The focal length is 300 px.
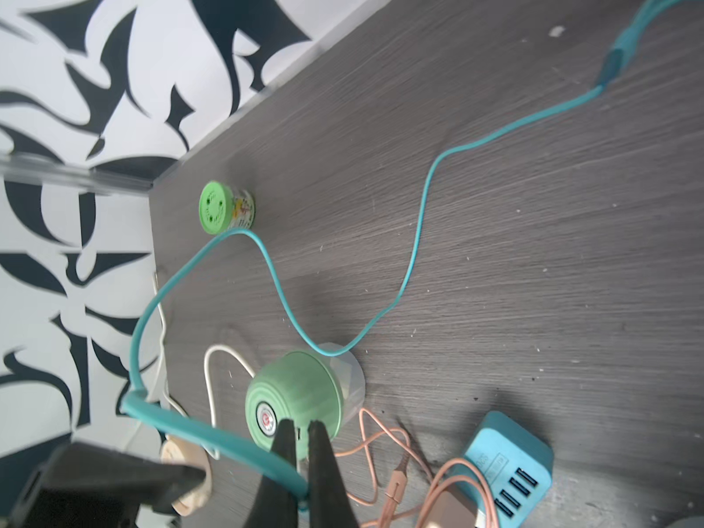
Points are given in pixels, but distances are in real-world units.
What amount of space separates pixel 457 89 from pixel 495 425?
26.2 cm

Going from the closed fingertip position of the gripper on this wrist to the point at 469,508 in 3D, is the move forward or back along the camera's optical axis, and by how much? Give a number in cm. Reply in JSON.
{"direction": "forward", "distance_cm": 13.8}

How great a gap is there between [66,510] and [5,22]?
1.431ft

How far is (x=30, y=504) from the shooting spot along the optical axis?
0.119 m

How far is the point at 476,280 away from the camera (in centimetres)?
27.0

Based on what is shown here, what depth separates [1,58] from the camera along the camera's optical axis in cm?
29.9

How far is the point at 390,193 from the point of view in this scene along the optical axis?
0.311 meters

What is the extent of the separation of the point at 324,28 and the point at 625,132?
315 mm

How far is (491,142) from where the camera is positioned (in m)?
0.262

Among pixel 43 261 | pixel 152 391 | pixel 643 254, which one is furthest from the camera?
pixel 152 391

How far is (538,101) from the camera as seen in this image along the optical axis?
245mm

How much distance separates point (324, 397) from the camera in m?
0.258

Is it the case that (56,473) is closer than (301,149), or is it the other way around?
(56,473)

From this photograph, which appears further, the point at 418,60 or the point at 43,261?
the point at 43,261

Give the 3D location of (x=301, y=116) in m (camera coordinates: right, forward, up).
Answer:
(-0.068, 0.376, 0.177)

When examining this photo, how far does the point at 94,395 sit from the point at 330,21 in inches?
28.93

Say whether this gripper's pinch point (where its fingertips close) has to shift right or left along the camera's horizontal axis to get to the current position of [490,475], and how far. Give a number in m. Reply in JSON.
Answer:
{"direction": "right", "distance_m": 0.114}

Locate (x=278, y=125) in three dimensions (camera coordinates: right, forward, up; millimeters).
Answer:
(-104, 398, 178)

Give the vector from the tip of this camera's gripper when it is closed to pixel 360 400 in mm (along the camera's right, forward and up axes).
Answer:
(18, 212, -80)

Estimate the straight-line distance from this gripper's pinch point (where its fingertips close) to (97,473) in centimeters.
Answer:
12.3

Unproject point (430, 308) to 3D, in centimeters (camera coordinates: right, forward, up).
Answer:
(7.2, 29.1, -4.0)

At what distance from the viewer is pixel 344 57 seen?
0.339 metres

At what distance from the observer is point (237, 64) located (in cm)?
38.2

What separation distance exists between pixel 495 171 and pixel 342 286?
18.1 cm

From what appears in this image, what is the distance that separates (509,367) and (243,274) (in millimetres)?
356

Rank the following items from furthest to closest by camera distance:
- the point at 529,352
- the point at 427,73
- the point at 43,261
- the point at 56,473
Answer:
the point at 43,261 → the point at 427,73 → the point at 529,352 → the point at 56,473

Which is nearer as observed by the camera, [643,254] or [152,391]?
[643,254]
